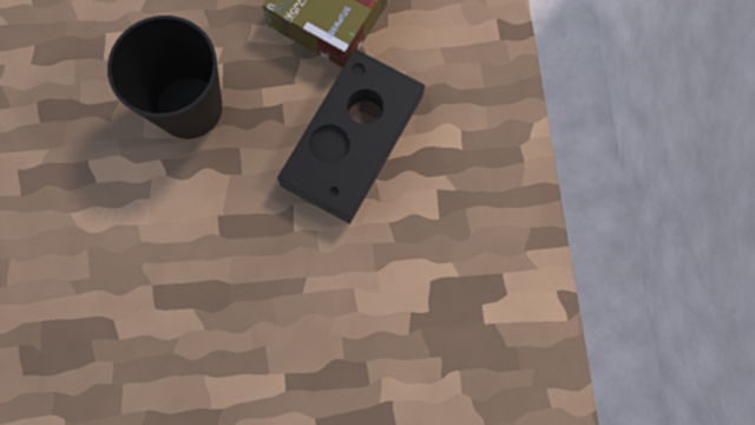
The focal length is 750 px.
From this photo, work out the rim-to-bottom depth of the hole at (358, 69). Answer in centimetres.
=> 0.4 cm.
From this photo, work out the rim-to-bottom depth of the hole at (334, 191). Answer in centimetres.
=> 0.4 cm.
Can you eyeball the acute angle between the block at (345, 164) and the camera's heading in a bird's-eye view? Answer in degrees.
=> 24 deg.
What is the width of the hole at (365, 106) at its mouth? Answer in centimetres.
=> 3.4 cm.
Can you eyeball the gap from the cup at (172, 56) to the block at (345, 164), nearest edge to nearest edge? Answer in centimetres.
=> 7.7 cm.
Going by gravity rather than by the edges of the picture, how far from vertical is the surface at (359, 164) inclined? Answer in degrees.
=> 90 deg.
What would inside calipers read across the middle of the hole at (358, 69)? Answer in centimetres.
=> 1.3 cm.
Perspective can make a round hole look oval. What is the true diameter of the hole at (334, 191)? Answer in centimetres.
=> 0.9 cm.
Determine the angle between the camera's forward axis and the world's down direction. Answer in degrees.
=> 13 deg.
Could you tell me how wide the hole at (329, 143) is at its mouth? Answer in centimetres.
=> 3.7 cm.
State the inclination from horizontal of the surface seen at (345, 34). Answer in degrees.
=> 1 deg.
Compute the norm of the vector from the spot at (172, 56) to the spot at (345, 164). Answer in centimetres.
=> 18.3 cm.
